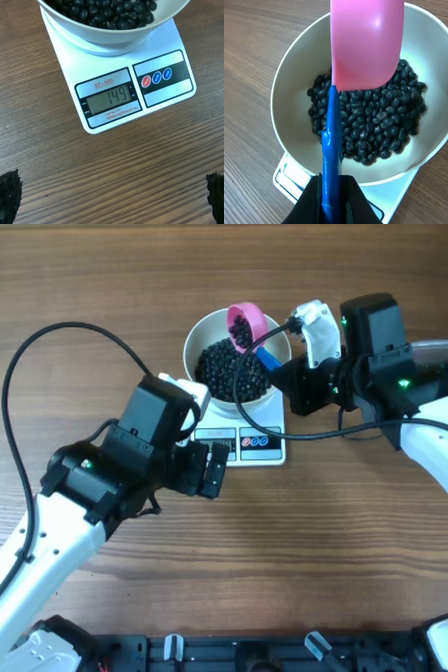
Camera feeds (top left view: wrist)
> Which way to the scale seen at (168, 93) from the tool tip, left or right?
right
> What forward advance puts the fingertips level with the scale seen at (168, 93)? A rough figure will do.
7in
